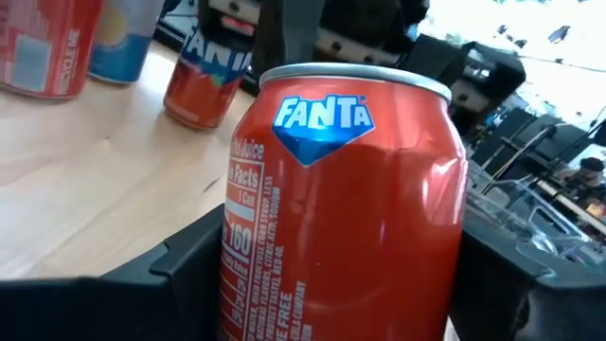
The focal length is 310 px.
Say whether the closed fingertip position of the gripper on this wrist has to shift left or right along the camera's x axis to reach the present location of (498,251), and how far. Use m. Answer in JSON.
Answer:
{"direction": "right", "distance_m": 0.034}

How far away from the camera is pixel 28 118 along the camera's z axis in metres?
0.229

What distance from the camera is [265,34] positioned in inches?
6.39

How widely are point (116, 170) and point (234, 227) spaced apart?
20.3 centimetres

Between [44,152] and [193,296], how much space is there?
218 mm

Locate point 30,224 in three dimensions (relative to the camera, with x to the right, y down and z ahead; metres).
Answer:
(-0.148, 0.031, 0.167)

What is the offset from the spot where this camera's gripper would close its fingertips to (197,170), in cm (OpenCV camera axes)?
(-10.7, -1.7, 17.5)

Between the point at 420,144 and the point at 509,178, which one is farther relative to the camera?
the point at 509,178

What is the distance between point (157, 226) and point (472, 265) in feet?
0.635

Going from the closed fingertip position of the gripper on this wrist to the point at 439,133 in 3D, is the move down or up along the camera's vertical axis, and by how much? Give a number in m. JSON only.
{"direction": "up", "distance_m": 0.027}

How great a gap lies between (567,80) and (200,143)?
184.53 inches

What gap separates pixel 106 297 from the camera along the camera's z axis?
39mm

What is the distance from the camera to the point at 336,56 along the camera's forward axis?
0.188 m

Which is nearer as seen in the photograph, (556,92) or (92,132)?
(92,132)

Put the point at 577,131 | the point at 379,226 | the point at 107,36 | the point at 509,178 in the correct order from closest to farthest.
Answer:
the point at 379,226 → the point at 107,36 → the point at 577,131 → the point at 509,178

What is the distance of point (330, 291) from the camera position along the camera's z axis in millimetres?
64

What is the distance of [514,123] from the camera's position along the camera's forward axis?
355.9 cm

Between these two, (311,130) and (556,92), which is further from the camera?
(556,92)

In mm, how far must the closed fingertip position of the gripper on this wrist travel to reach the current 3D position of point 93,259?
142

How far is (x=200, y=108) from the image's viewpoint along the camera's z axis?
0.312 m

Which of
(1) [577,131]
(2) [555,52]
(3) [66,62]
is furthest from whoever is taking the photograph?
(2) [555,52]

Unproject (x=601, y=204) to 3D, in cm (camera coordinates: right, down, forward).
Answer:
(267.6, 32.3, 270.8)

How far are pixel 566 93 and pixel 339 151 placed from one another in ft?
15.619

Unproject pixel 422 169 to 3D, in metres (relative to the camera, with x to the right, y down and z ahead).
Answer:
(0.026, 0.000, 0.066)

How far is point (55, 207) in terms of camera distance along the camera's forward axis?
18.2 cm

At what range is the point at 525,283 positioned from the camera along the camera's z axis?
0.198ft

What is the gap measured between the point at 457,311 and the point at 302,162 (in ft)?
0.201
